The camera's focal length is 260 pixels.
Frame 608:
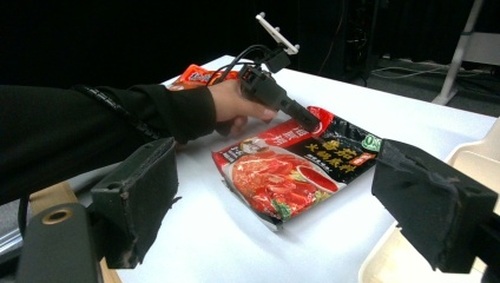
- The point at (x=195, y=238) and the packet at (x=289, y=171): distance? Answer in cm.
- 12.9 centimeters
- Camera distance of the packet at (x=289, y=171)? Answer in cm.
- 29.3 centimeters
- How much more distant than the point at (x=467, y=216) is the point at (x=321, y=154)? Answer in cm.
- 27.3 centimeters
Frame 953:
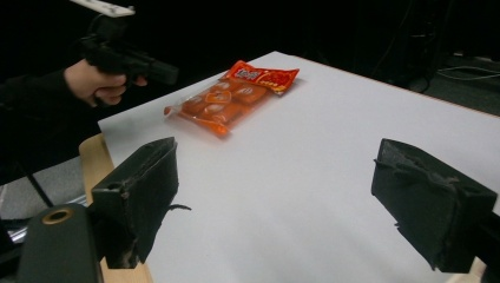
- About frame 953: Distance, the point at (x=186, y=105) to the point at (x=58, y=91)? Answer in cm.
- 20.8 centimeters
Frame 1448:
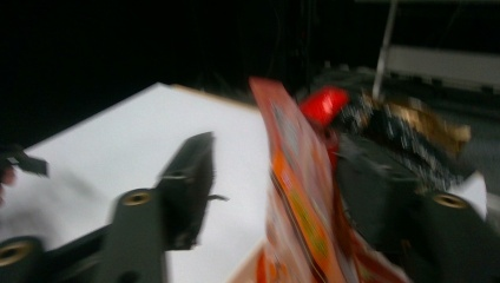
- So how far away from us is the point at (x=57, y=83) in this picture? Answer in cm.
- 109.3 centimeters
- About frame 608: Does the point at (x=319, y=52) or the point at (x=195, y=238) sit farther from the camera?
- the point at (x=319, y=52)
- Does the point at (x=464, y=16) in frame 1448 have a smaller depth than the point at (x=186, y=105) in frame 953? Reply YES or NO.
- NO
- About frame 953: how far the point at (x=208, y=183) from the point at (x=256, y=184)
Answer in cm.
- 7.0 centimeters
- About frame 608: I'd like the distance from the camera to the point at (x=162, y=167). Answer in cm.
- 8.4 centimeters
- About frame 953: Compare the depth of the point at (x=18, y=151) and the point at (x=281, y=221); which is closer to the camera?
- the point at (x=281, y=221)
